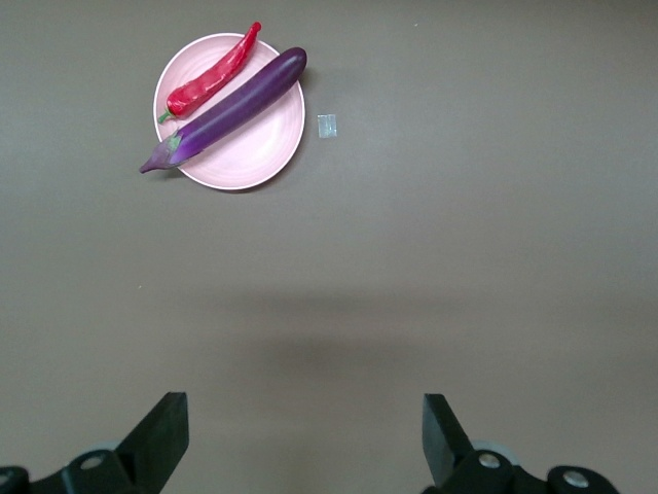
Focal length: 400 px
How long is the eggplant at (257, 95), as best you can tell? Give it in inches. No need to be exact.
Maybe 10 inches.
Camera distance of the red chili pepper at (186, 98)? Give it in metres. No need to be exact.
0.51 metres, roughly.
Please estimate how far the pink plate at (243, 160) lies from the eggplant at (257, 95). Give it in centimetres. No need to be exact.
Best guess: 9 centimetres.
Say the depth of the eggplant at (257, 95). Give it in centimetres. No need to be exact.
Its depth is about 49 centimetres.
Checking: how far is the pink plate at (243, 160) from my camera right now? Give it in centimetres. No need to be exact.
I'd estimate 54 centimetres.
